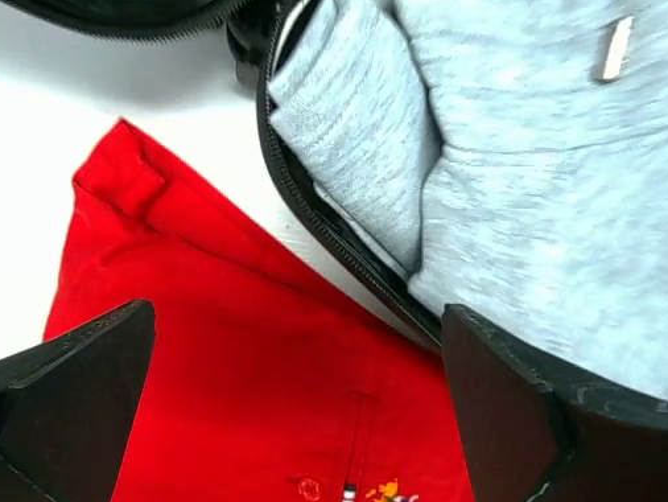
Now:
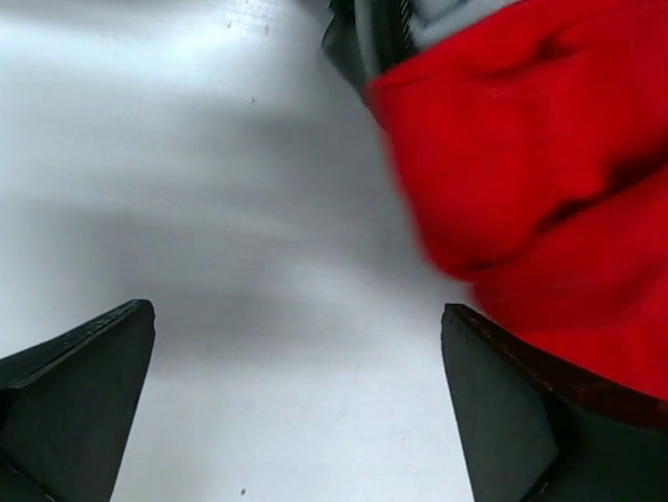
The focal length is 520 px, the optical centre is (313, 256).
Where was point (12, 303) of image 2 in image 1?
hidden
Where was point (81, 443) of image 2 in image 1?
on the gripper
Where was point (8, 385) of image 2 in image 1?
on the gripper
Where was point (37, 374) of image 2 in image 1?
on the gripper
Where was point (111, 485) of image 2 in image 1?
on the gripper
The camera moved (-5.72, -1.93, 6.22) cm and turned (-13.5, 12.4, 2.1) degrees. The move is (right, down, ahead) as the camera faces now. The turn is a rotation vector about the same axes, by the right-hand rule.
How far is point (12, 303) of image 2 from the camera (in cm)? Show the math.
In image 1: hidden, so can't triangulate
Estimated depth ≈ 24.1 cm
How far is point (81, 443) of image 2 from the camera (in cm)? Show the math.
In image 1: it moves with the camera, so can't triangulate
Estimated depth ≈ 10.6 cm
